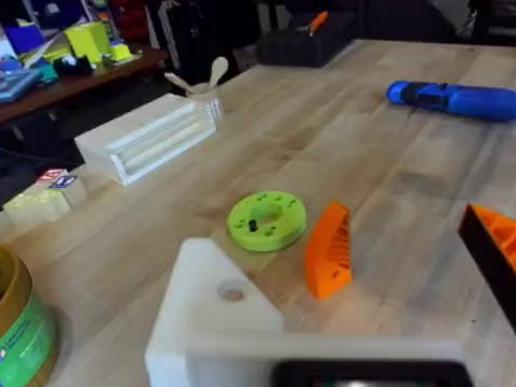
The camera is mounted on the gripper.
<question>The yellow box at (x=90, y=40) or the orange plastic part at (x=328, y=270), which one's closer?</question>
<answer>the orange plastic part</answer>
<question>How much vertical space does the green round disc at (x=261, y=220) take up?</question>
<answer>2.7 cm</answer>
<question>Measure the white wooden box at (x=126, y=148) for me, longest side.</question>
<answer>21.0 cm</answer>
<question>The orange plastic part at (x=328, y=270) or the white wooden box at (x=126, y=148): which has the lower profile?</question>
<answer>the white wooden box</answer>
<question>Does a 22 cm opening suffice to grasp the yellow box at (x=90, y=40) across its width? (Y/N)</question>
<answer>Y</answer>
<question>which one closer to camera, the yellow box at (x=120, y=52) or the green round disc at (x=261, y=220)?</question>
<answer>the green round disc</answer>
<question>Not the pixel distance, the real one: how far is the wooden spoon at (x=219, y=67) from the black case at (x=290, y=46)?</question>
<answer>25.1 cm</answer>
